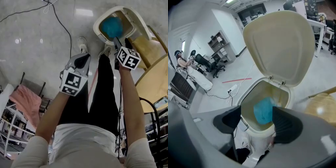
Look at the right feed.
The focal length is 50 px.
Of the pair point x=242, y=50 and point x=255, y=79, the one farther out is point x=242, y=50.
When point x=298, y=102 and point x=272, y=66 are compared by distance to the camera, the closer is point x=272, y=66.
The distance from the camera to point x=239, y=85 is 35.9 in.
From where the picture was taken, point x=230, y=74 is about 51.4 in away.
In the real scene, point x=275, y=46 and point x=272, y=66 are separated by 3.3 in, point to point.
